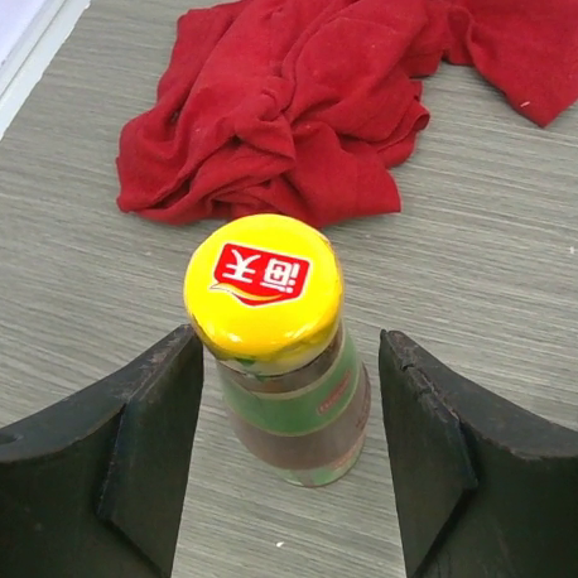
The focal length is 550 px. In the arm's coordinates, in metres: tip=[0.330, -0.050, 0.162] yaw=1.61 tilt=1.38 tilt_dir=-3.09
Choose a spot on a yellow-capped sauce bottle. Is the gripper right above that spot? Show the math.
Yellow-capped sauce bottle: pixel (263, 287)
Going straight down, the gripper lands at: (288, 343)
Offset right in the image ≈ -0.003 m
Offset up in the image ≈ -0.001 m
Image right, in the arm's axes = (cos(yaw), sin(yaw)) = (cos(1.61), sin(1.61)) = (-0.039, 0.999)
Image up, in the arm's axes = (-sin(yaw), cos(yaw)) = (-0.999, -0.039)
Move = offset right * image right + offset up * image up = -0.003 * (-0.039, 0.999) + (-0.001) * (-0.999, -0.039) = (0.001, -0.003) m
Target = tip + move = (0.330, -0.050) + (0.001, -0.003) = (0.331, -0.053) m
Distance to move = sqrt(0.001^2 + (-0.003)^2) = 0.003 m
Lined up (within 0.02 m)? 0.003 < 0.02, so yes
